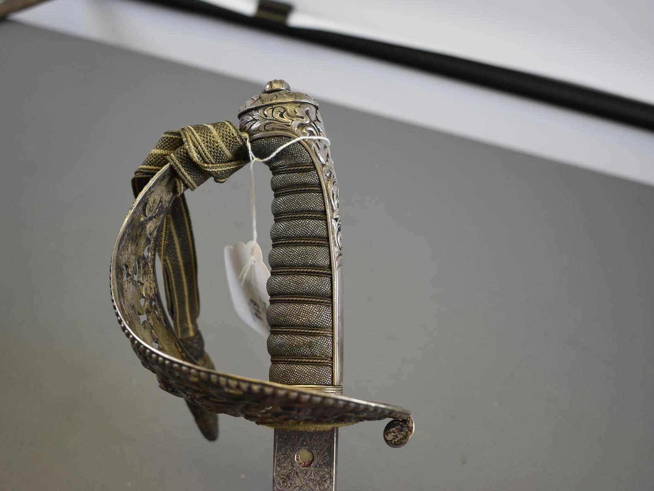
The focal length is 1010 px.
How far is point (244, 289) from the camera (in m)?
0.46
